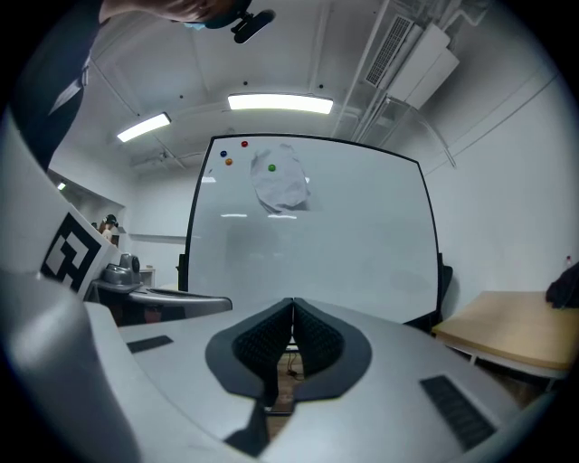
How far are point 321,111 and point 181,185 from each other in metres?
2.989

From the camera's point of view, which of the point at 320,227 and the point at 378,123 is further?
the point at 378,123

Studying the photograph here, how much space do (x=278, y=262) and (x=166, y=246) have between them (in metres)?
3.043

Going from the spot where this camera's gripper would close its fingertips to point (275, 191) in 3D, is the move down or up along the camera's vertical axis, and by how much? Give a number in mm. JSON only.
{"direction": "up", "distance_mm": 211}

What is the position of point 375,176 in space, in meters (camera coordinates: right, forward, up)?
(0.406, 0.575, 0.267)

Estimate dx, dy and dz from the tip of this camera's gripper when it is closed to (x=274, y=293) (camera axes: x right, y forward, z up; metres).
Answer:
(-0.054, 0.347, -0.163)

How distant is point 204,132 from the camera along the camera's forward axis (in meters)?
1.857

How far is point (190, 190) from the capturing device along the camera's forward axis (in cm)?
240.3

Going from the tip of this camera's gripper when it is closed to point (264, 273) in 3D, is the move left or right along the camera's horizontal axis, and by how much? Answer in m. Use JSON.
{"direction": "left", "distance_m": 0.089}

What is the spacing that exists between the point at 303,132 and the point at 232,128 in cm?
120.9

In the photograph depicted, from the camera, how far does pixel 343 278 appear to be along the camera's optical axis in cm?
47.7

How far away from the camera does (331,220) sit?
1.698 feet

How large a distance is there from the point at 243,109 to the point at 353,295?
252.3cm

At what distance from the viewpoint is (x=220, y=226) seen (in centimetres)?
48.5

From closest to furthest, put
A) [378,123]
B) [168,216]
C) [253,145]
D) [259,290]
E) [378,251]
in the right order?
[259,290] < [378,251] < [253,145] < [378,123] < [168,216]

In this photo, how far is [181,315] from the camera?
86mm

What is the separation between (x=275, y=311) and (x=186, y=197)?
3.232 m

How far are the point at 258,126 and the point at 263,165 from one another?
6.727ft

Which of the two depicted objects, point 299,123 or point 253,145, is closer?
point 253,145

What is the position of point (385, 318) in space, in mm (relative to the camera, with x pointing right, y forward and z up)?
(395, 451, -366)

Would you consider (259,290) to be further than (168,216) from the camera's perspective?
No

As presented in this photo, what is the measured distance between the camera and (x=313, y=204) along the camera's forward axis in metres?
0.524

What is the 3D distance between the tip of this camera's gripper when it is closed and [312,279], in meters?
0.391

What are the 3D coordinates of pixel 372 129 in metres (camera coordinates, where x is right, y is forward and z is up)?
(1.319, 1.745, 1.679)

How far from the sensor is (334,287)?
469mm

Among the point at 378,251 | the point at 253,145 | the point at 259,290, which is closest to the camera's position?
the point at 259,290

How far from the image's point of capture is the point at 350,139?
2.029 metres
